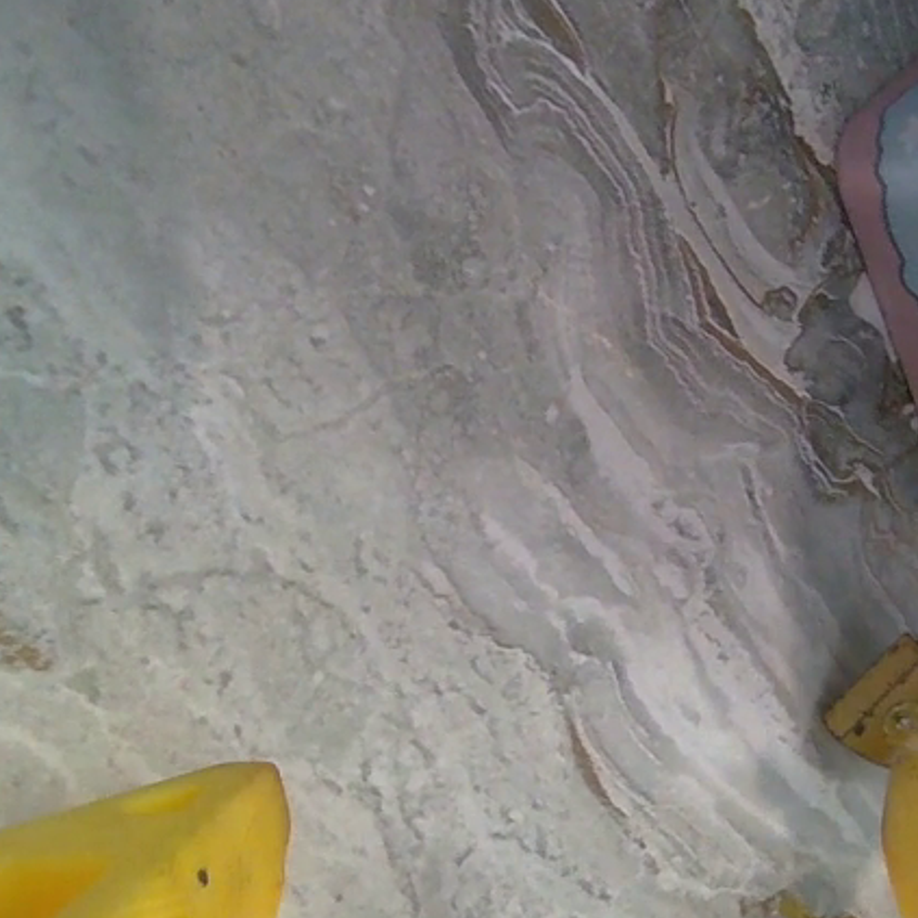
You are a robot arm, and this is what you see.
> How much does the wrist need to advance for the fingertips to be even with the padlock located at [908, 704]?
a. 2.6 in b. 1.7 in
a
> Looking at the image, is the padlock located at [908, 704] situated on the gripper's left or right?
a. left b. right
b
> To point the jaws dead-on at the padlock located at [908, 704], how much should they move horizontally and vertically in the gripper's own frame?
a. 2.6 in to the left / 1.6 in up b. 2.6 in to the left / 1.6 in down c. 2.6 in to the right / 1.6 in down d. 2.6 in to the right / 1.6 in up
c
